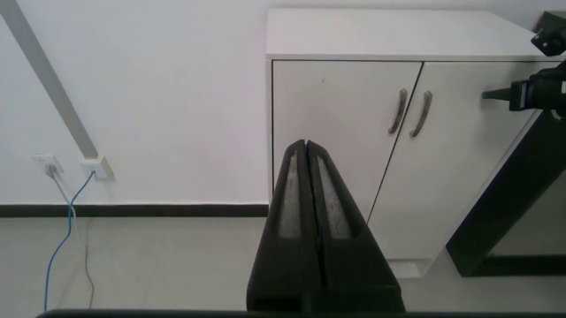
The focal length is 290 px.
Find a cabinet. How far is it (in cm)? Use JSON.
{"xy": [336, 105], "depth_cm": 55.5}
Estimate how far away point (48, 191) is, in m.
1.128
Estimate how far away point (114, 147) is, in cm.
99.2
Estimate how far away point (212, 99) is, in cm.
87.9
